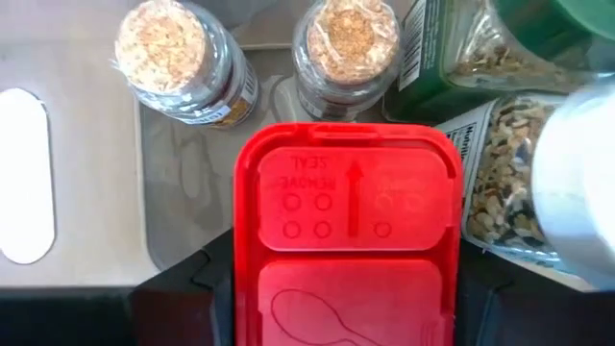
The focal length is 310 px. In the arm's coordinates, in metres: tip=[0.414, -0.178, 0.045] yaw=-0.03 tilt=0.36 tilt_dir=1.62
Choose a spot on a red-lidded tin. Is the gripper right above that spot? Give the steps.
Red-lidded tin: pixel (347, 221)
Going straight down, the gripper lands at: (335, 224)
Gap right in the picture ~ 0.000 m
Gap up in the picture ~ 0.009 m
Picture right, in the arm's axes = (cos(yaw), sin(yaw)) = (cos(-0.03), sin(-0.03)) = (1.000, -0.030)
Picture up, in the arm's axes = (-sin(yaw), cos(yaw)) = (0.030, 1.000)
Move = gap right * picture right + gap up * picture up = 0.000 * (1.000, -0.030) + 0.009 * (0.030, 1.000) = (0.000, 0.009) m
Goal = tip + move = (0.414, -0.178) + (0.000, 0.009) = (0.414, -0.169) m
Distance to move = sqrt(0.000**2 + 0.009**2) = 0.009 m
Lined up (within 0.02 m)? 0.009 < 0.02, so yes
